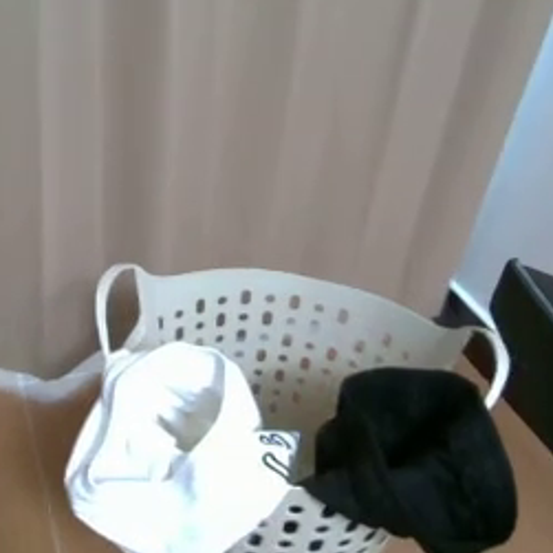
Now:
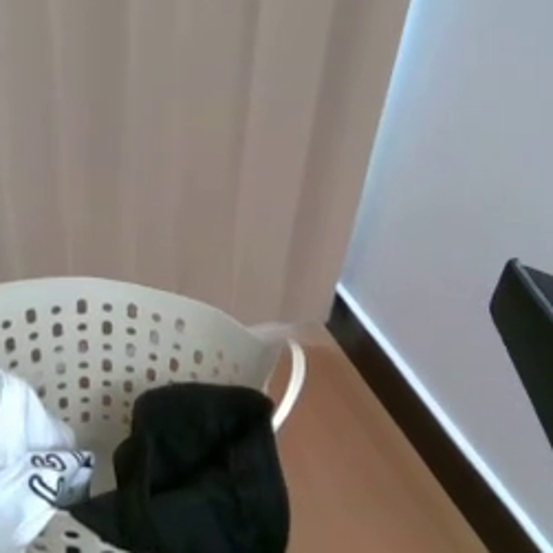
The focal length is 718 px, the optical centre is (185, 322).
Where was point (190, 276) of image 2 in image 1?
[316, 271]
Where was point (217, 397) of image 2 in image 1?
[420, 381]
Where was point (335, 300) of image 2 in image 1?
[449, 295]
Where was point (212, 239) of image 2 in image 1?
[342, 235]
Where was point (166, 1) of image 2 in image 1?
[335, 5]
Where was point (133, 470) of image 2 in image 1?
[360, 448]
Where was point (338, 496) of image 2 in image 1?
hidden
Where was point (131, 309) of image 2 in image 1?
[293, 300]
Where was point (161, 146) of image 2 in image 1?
[310, 145]
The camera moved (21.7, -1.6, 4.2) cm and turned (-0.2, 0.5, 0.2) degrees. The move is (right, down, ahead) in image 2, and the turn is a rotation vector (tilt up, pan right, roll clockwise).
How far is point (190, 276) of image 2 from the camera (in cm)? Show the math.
Same point in image 1: (316, 271)
Lens distortion: small
With the camera's turn undone = (316, 271) rotated by (0.2, -0.5, -0.2) degrees = (309, 268)
Disparity in x = 309 − 190 = 119 px
Pixels from centre = 309 − 185 = 124 px
Depth = (focal length × move right − pixels from centre × move ahead) ÷ disparity = (718 × 21.7 − 124 × 4.2) ÷ 119 = (15580.6 − 520.8) ÷ 119 = 15059.8 ÷ 119 = 126.6 cm
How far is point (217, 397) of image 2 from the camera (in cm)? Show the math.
Same point in image 1: (420, 381)
Lens distortion: small
With the camera's turn undone = (420, 381) rotated by (0.2, -0.5, -0.2) degrees = (413, 378)
Disparity in x = 413 − 217 = 196 px
Pixels from centre = 413 − 185 = 228 px
Depth = (focal length × move right − pixels from centre × move ahead) ÷ disparity = (718 × 21.7 − 228 × 4.2) ÷ 196 = (15580.6 − 957.6) ÷ 196 = 14623 ÷ 196 = 74.6 cm
